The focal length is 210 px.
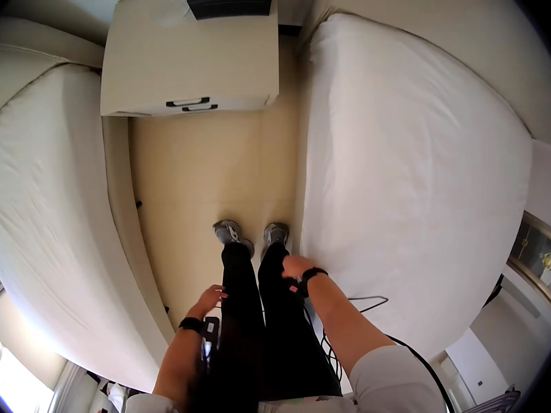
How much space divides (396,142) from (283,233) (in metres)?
0.667

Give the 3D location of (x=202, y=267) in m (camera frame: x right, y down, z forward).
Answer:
(-0.400, 0.340, 1.079)

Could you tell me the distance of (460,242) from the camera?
22.15 inches

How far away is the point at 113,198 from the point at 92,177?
15.3 cm

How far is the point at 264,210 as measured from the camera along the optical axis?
103.0 cm

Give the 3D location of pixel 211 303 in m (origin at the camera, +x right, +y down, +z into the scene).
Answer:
(-0.166, 0.258, 0.501)

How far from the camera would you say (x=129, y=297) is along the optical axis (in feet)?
2.140

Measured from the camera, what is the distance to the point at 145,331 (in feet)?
2.241

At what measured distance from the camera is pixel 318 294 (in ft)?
1.433

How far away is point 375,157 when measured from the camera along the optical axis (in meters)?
0.446

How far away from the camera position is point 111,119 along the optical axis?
1.912 feet

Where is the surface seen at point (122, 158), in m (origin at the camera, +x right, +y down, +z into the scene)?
(-0.608, -0.193, 0.668)

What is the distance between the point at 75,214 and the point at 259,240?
0.838 m

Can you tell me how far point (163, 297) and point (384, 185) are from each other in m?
1.388

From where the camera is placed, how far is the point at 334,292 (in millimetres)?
406

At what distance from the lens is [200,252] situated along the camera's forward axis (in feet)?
3.513

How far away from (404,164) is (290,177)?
2.000ft
